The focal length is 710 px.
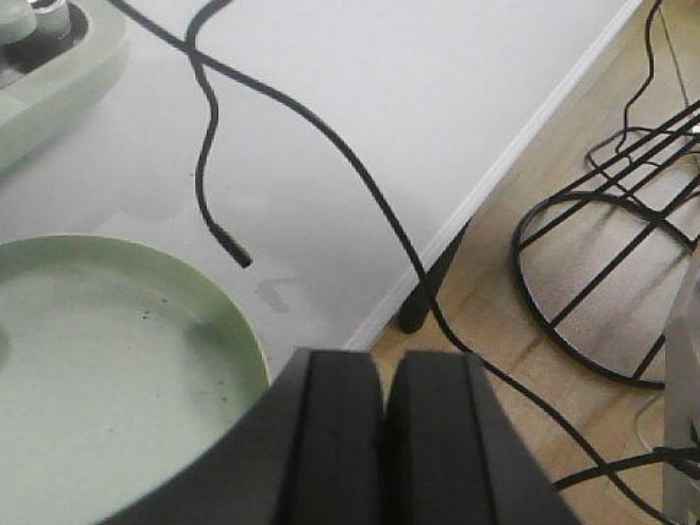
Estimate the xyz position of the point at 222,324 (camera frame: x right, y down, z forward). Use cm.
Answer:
(-6.4, 3.1, 36.4)

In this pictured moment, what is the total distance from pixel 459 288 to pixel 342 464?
4.406 ft

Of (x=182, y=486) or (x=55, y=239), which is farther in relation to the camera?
(x=55, y=239)

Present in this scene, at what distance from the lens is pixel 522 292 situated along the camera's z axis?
1.42m

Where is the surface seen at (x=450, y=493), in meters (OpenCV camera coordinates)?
(0.011, 0.025, 0.078)

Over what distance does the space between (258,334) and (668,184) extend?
156.3cm

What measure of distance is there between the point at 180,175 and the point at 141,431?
0.16 metres

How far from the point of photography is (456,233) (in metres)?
0.45

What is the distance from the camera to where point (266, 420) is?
0.09m

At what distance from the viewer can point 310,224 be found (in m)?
0.43

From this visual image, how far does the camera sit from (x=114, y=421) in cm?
33.4

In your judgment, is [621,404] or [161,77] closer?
[161,77]

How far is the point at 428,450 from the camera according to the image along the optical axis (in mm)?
85

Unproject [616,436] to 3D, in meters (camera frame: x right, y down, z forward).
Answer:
(0.486, 0.315, 1.282)

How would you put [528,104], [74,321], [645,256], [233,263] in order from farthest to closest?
[645,256], [528,104], [233,263], [74,321]

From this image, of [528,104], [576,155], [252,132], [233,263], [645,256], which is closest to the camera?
[233,263]

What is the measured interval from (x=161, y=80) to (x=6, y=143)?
0.435 feet

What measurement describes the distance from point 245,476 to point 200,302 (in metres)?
0.30

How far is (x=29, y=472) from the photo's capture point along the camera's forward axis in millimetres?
315

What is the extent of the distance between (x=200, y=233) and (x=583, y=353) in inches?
43.89

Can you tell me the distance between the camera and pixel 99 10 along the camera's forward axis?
15.99 inches

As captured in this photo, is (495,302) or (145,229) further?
(495,302)

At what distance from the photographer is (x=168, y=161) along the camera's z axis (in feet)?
1.42
